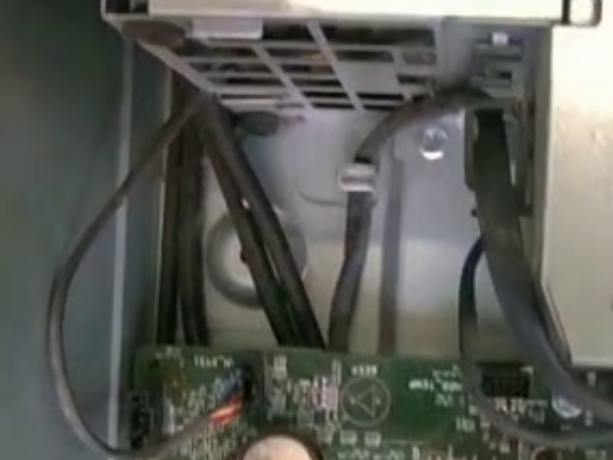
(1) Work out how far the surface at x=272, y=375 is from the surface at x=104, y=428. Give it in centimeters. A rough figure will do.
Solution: around 4 cm
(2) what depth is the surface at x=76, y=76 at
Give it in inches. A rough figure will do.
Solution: around 8 in
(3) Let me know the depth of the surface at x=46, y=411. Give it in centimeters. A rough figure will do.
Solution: around 19 cm
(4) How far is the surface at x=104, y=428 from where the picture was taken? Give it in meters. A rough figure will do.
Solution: around 0.22 m
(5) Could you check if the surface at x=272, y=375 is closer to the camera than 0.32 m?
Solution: yes
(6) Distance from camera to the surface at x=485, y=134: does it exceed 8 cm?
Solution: yes
